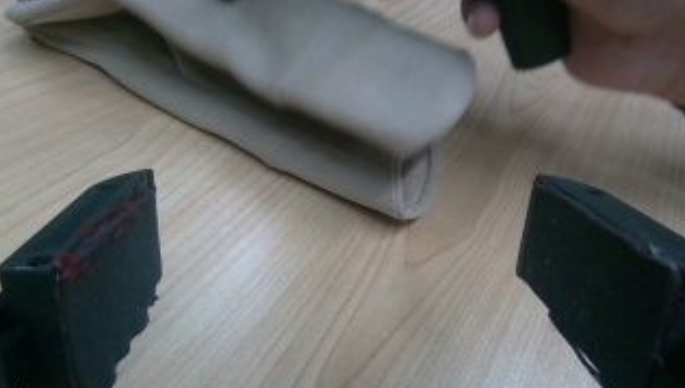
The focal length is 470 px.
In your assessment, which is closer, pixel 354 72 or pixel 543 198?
pixel 543 198

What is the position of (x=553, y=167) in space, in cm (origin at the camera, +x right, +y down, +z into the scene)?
(9.6, -1.2, 22.6)

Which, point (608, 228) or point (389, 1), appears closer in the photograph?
point (608, 228)

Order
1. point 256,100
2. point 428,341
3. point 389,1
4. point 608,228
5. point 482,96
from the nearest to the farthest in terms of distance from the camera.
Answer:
point 608,228
point 428,341
point 256,100
point 482,96
point 389,1

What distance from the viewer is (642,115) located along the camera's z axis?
27.2 cm

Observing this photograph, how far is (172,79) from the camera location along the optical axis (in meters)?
0.22

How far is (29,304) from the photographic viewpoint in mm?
59

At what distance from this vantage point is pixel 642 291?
0.07 m

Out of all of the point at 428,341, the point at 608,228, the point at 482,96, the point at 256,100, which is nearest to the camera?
the point at 608,228

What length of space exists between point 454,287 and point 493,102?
0.13m

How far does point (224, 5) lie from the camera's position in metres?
0.19

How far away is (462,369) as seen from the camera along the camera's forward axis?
146 millimetres

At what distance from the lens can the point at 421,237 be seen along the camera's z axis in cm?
18.2

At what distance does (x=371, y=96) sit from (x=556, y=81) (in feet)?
0.54

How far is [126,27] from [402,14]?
186 mm

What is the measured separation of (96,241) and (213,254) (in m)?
0.09

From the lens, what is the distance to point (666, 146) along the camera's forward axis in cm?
25.2

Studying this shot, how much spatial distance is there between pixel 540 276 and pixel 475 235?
90mm

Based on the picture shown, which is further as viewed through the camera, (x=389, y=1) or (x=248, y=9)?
(x=389, y=1)

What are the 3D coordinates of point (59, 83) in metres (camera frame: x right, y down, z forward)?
(-0.141, -0.055, 0.219)

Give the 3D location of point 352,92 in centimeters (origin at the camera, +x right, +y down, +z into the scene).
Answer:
(0.3, -3.9, 17.9)

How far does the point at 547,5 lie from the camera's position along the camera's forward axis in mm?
175

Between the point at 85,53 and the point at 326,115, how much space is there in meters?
0.14
